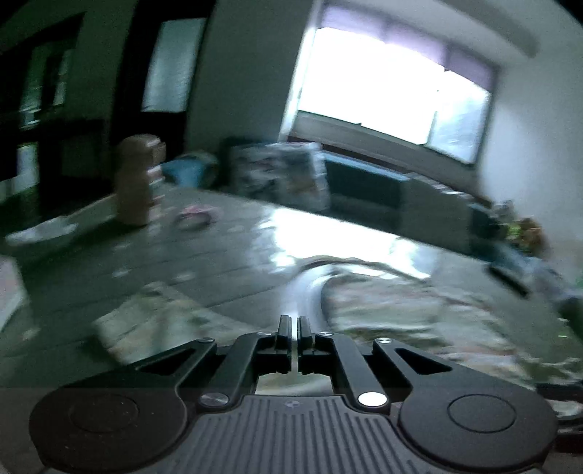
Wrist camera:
Q: How far does the point at <442, 261> lie from the point of view of this shot in m?
A: 0.60 m
Q: More than 0.5 m between the camera and the point at <253, 326>? Reply YES or NO.
A: NO
Q: How far away from the viewer does the point at <481, 165> sit in m?
A: 2.37 m
Q: What's the 3D distance the point at <481, 165> to the point at <305, 22> in m?
A: 2.32 m
Q: Guess how far the point at <302, 124> is from the lens. Report lengths in m.
A: 2.42 m
Q: Which is closest to the camera between the point at <305, 22> and the point at <396, 55>?
A: the point at <305, 22>
Q: From where this photo was taken, how far away is the point at <488, 90> in m?
A: 2.05 m
Q: How far from the point at <302, 124> is the point at <488, 90> in m?
A: 2.23 m
